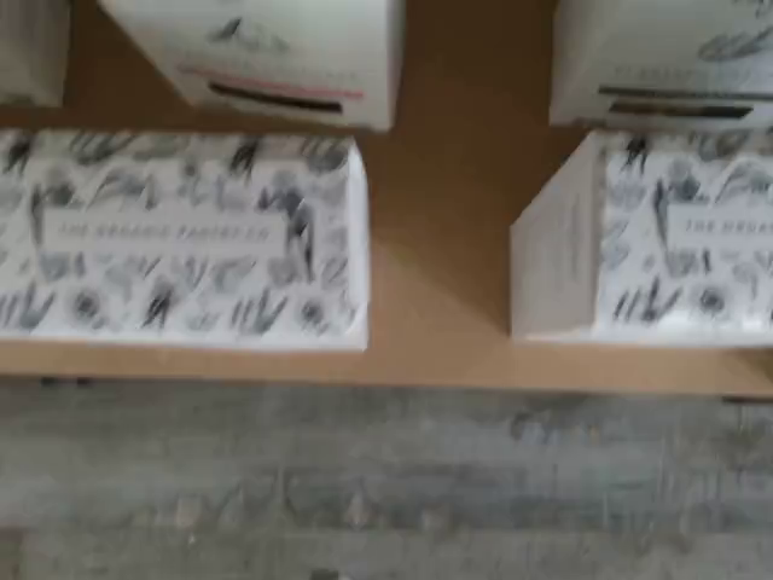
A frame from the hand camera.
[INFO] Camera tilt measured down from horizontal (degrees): 85 degrees
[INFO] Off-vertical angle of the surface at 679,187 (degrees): 89 degrees
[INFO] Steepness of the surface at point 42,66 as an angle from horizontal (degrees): 87 degrees
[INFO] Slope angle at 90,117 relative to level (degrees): 0 degrees
